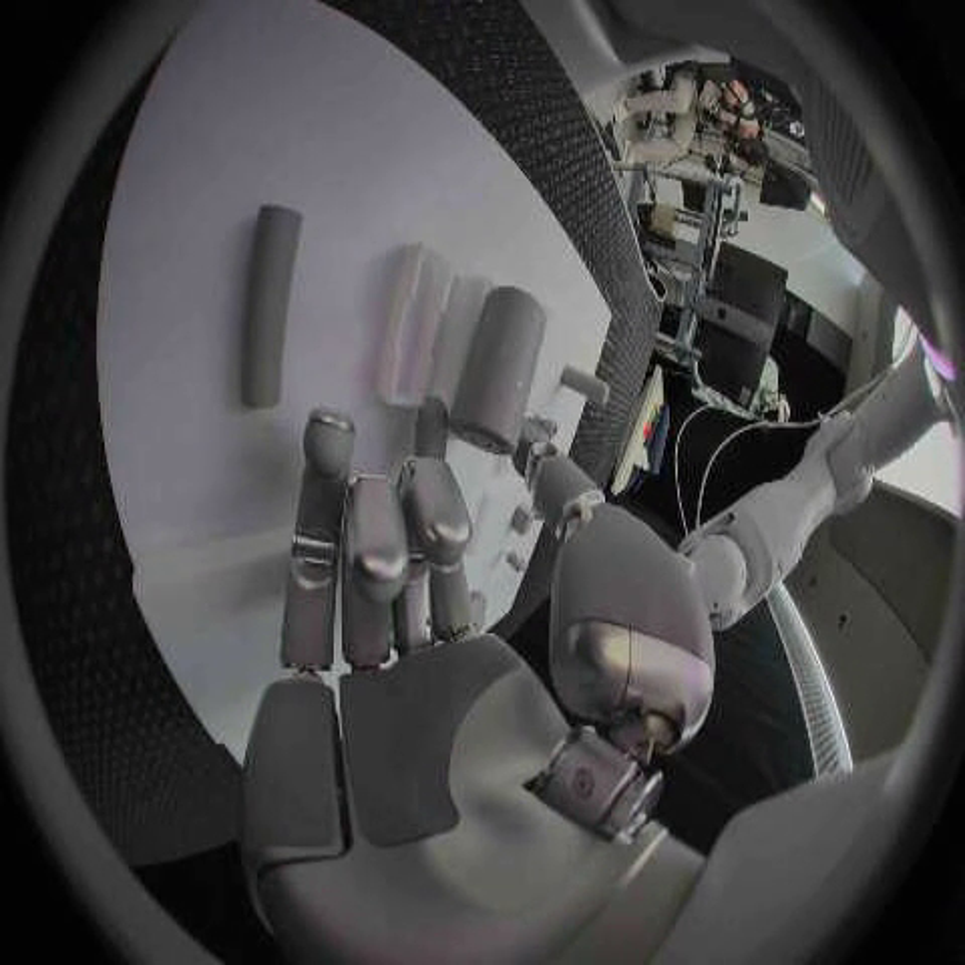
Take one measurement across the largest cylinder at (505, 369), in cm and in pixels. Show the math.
Physical size ≈ 3.3 cm
Opposite edges: (466, 359), (532, 377)
Size in pixels = √((532 - 466)² + (377 - 359)²) = 68 px
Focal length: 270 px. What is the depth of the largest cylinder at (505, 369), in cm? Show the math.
Depth = focal length × physical size / size in pixels = 270 × 3.3 / 68 = 13.1 cm
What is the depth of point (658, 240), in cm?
82.1
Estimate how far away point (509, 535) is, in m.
0.301
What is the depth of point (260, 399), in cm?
7.2
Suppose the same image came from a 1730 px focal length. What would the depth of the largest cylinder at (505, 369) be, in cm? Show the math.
Depth = focal length × physical size / size in pixels = 1730 × 3.3 / 68 = 84.0 cm
